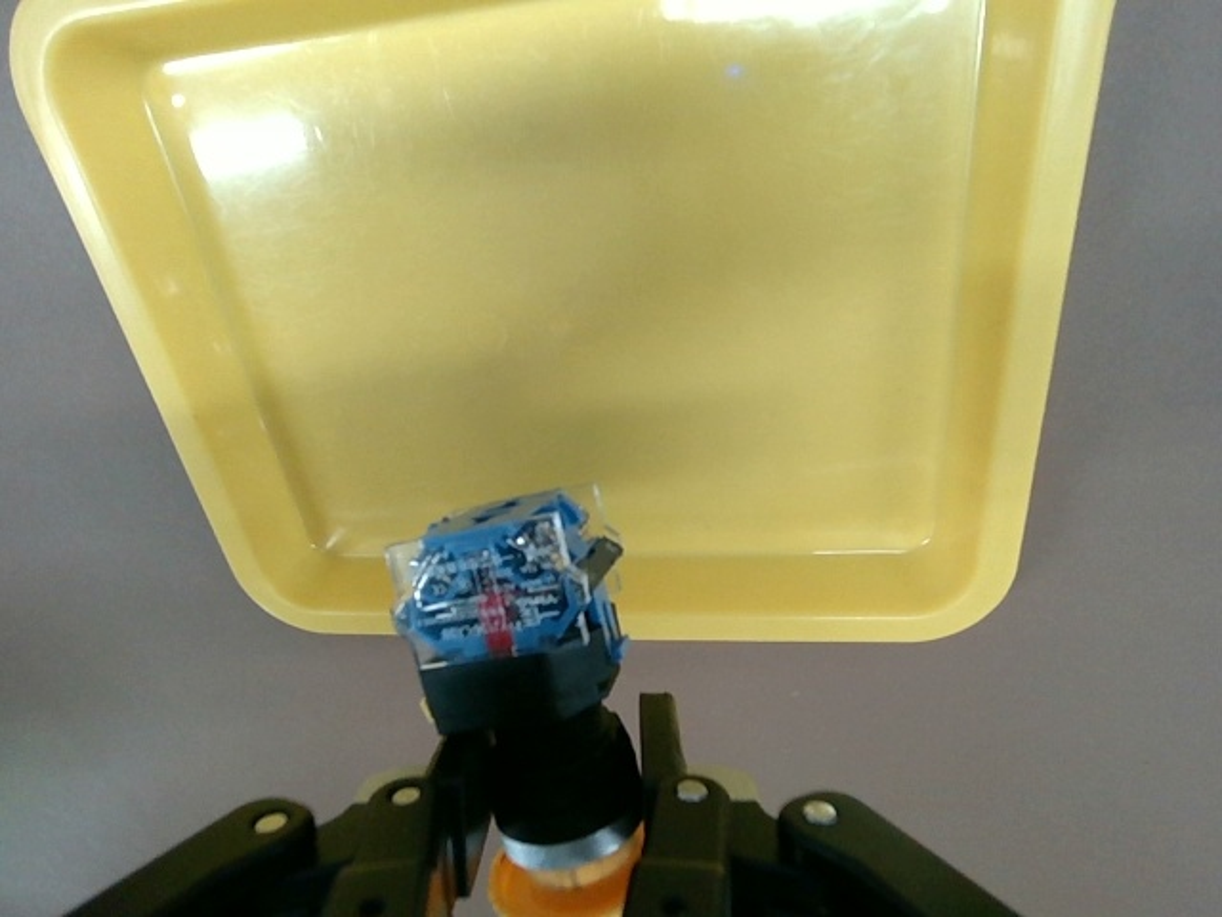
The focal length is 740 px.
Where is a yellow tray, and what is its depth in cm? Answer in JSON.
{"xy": [715, 258], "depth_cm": 26.0}
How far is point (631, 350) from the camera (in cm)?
28.3
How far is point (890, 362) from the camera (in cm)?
26.9
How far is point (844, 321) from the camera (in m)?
0.264
